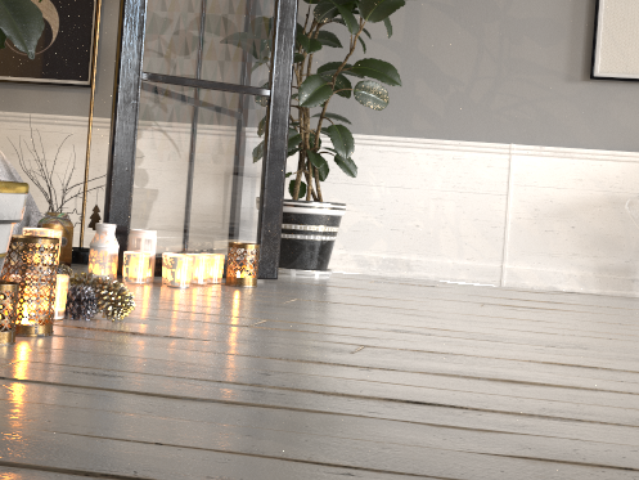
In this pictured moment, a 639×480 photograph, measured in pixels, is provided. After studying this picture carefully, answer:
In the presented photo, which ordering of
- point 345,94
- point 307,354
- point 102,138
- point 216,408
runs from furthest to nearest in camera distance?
point 102,138 > point 345,94 > point 307,354 > point 216,408

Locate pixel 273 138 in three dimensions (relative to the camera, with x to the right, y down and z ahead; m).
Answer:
(-0.16, -0.35, 3.96)

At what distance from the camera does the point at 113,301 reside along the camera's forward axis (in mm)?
2514

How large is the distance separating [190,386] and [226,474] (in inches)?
21.4

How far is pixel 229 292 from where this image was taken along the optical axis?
348 cm

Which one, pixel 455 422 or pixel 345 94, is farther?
pixel 345 94

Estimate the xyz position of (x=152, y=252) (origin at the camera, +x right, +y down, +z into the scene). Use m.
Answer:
(-0.52, 0.04, 3.60)

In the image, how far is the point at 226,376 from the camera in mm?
1886

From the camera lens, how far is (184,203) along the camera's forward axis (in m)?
3.82

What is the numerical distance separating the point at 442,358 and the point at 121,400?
34.0 inches

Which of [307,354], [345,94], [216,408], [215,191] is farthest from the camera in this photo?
[345,94]

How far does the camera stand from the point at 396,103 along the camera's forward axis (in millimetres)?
4867

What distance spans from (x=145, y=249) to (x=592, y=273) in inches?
79.4

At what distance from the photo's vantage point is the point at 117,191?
145 inches

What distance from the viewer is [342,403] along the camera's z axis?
172 cm

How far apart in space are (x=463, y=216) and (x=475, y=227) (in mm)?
66

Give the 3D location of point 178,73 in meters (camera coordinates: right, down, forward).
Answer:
(-0.47, -0.55, 3.77)

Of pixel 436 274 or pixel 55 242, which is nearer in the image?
pixel 55 242

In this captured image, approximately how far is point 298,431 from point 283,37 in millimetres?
2630

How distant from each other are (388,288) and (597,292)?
3.48ft

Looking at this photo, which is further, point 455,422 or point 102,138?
point 102,138

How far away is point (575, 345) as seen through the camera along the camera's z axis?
8.91 ft

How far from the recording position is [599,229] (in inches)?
185
